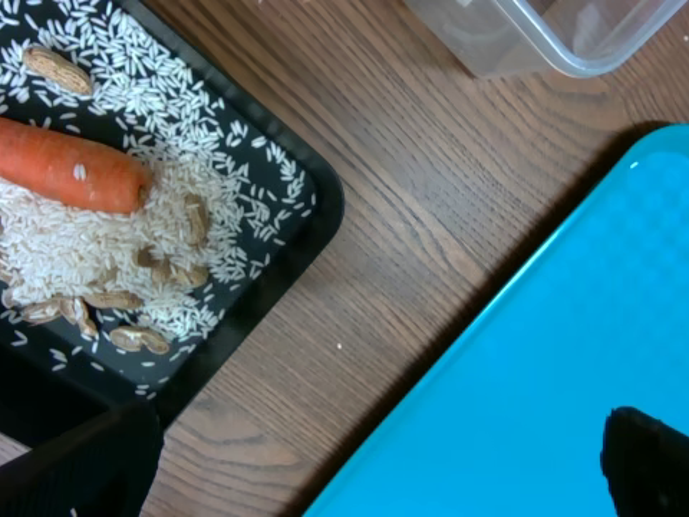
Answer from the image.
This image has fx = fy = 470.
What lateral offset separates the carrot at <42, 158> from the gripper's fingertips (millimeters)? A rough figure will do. 144 millimeters to the left.
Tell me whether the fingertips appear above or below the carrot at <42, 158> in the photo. Below.
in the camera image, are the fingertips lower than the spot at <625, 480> No.
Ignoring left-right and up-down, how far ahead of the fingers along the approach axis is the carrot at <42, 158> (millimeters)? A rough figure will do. About 123 millimeters.
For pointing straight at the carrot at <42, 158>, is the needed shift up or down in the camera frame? Up.
